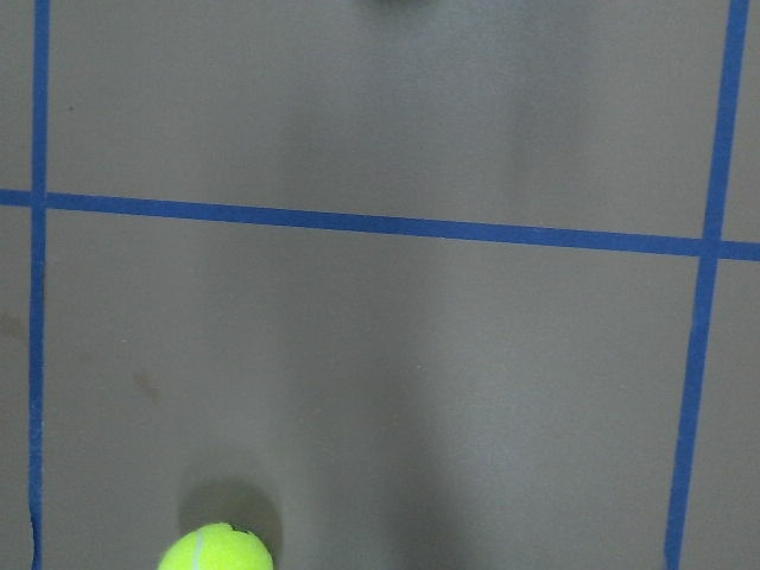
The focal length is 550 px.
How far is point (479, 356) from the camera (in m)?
0.33
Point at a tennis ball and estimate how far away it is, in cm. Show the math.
Location: (220, 545)
Opposite edges: (171, 546), (265, 546)
Size in pixels = 265 - 171 = 94 px
Real size ≈ 5.4 cm
Depth = focal length × real size / size in pixels = 550 × 5.4 / 94 = 31.6 cm
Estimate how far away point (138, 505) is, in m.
0.36
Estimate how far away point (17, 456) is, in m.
0.36
